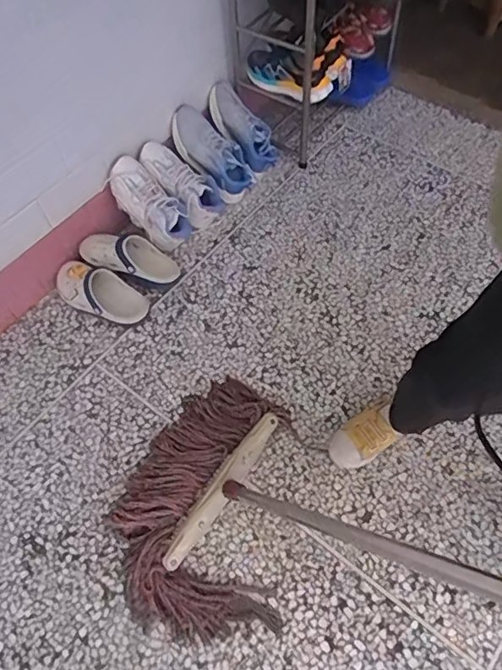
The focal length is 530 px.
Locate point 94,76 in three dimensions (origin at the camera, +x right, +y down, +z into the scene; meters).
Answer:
(-0.467, -0.769, 1.588)

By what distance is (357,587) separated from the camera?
45.35 inches

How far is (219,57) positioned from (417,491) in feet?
5.74

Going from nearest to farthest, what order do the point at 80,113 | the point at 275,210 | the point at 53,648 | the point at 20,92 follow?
the point at 53,648
the point at 20,92
the point at 80,113
the point at 275,210

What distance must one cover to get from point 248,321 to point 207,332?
127 mm

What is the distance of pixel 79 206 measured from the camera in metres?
1.70

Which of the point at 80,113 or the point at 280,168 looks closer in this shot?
the point at 80,113

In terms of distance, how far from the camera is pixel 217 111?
6.669 feet

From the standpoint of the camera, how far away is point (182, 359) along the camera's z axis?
4.990 feet

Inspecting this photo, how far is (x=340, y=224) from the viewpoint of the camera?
1.90 meters

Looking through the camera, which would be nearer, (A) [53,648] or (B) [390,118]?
(A) [53,648]

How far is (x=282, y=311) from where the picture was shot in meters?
1.61

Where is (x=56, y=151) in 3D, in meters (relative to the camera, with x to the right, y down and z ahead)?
(-0.575, -0.543, 1.575)

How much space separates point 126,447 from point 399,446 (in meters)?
0.69

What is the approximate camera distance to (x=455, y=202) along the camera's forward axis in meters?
2.04

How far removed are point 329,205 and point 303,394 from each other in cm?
85.9

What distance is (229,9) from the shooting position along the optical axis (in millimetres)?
2057

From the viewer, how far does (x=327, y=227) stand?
1883 mm

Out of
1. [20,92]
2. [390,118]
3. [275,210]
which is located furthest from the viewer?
[390,118]

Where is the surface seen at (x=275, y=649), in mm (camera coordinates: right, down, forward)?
(52, 652, 1108)

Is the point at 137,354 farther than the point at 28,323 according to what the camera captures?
No

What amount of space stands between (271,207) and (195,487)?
1.12 metres

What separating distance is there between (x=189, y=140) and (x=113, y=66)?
0.38m
